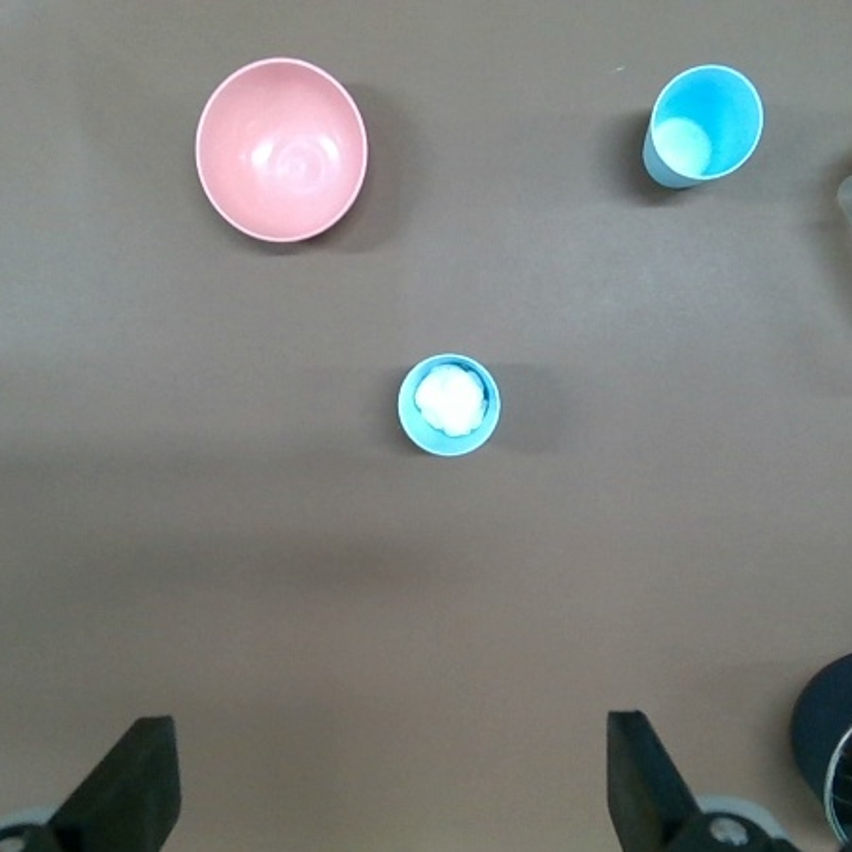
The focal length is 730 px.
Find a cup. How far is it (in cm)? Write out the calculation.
Position in the image: (705, 127)
Edge pixels: (684, 73), (716, 177)
Size in the image = √((716 − 684)² + (177 − 73)²) = 109 px
Real size ≈ 8.0 cm
Distance from the camera = focal length × real size ÷ size in the image = 730 × 8.0 ÷ 109 = 53.6 cm
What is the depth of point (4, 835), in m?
0.105
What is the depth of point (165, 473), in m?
0.654
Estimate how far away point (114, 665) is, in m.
0.688
